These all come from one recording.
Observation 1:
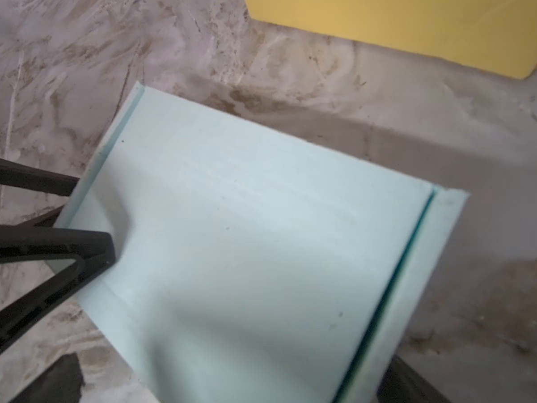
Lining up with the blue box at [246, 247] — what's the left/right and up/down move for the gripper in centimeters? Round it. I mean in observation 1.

1 cm to the right, then 2 cm up

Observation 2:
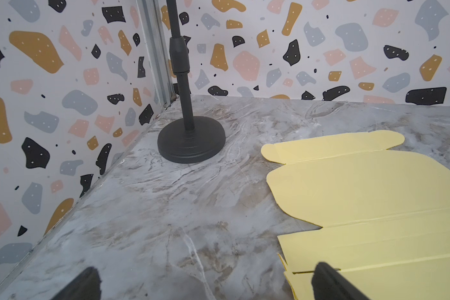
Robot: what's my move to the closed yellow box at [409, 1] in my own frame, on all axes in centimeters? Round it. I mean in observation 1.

8 cm to the right, then 10 cm up, then 9 cm forward

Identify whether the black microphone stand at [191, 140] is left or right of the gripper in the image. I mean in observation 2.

left

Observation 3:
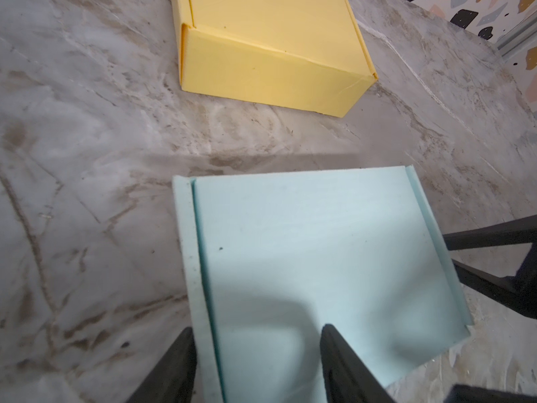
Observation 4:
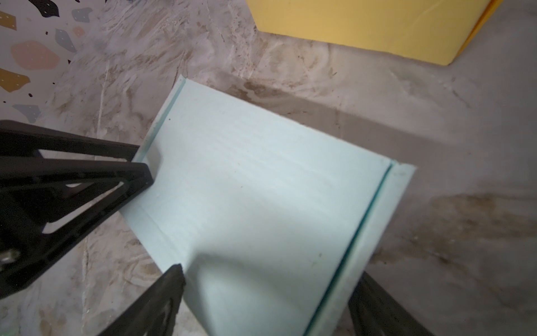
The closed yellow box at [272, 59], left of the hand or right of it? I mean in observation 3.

right

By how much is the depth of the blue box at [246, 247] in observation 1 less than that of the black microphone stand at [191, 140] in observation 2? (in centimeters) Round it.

23 cm

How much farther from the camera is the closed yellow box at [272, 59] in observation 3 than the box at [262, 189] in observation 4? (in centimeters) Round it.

5 cm

